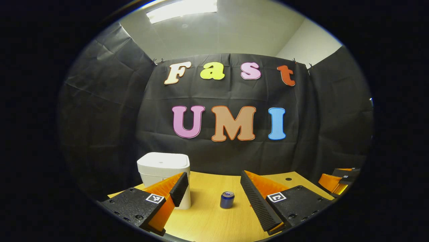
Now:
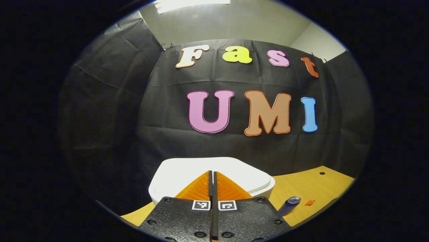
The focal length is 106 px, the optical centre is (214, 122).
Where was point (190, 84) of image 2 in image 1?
[174, 99]
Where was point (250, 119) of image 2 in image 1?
[216, 128]
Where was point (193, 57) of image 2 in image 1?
[177, 74]
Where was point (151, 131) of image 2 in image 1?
[147, 135]
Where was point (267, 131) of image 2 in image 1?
[231, 138]
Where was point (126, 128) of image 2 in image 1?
[128, 132]
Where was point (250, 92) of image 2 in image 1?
[216, 107]
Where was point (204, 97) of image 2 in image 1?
[183, 110]
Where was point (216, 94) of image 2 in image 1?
[191, 108]
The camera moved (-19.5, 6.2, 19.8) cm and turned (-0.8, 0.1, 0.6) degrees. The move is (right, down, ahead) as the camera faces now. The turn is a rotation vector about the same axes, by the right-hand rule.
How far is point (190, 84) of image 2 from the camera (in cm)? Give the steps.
Match in image 1: (174, 99)
Lens distortion: too large to triangulate
Estimated depth ≈ 68.0 cm
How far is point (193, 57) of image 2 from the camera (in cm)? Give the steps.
Match in image 1: (177, 74)
Lens distortion: too large to triangulate
Estimated depth ≈ 71.1 cm
